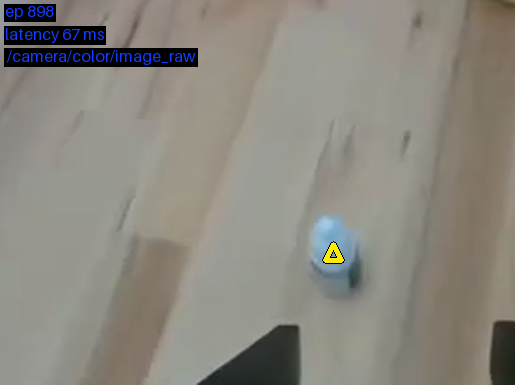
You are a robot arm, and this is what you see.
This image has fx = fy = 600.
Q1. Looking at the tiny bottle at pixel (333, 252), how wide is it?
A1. around 1.9 centimeters

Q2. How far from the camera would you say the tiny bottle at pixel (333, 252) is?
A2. around 23.8 centimeters

